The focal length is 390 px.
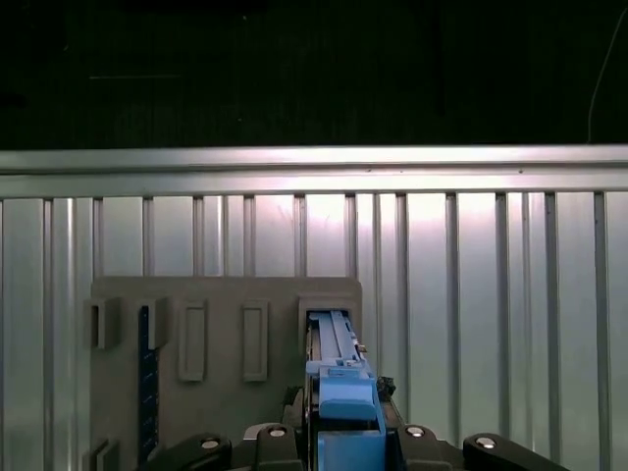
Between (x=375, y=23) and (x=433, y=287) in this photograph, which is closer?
(x=433, y=287)

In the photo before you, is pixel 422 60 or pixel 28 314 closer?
pixel 28 314

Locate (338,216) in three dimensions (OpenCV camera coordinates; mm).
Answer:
(20, -19, 304)

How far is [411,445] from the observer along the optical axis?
0.11 meters

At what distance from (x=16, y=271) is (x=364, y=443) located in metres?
0.31

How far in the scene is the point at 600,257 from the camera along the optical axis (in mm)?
307

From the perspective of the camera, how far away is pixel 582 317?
305 mm

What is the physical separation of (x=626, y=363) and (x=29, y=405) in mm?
469

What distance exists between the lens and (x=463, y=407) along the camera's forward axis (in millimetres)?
304

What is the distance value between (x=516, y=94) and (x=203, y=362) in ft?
3.79

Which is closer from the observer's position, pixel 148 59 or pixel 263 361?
pixel 263 361

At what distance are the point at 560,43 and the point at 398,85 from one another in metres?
0.49

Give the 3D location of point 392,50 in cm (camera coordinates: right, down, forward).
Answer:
(22.3, -53.5, 108.6)

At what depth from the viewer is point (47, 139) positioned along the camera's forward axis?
106.7 centimetres

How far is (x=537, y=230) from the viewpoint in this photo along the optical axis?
30.6 cm

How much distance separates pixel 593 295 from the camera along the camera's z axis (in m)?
0.30

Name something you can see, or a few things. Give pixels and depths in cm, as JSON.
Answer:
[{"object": "fixture", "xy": [226, 304], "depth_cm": 29.2}, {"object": "disk", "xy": [334, 339], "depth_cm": 21.3}]

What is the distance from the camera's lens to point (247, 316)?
0.29 meters
